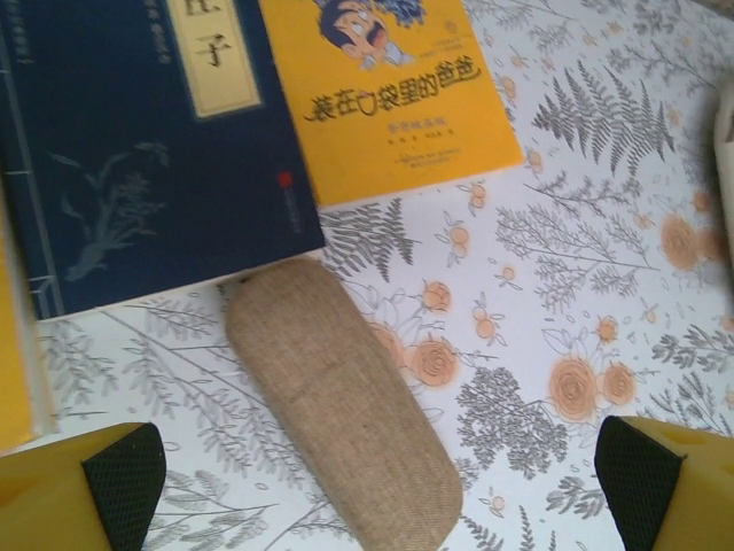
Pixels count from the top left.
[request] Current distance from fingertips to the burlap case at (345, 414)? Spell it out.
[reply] Eleven centimetres.
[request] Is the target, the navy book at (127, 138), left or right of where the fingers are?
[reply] Left.
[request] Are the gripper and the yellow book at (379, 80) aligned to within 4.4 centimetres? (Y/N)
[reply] N.
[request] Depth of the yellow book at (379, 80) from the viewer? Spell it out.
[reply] Twenty-seven centimetres.
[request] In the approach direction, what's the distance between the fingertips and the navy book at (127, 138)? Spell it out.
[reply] Fifteen centimetres.
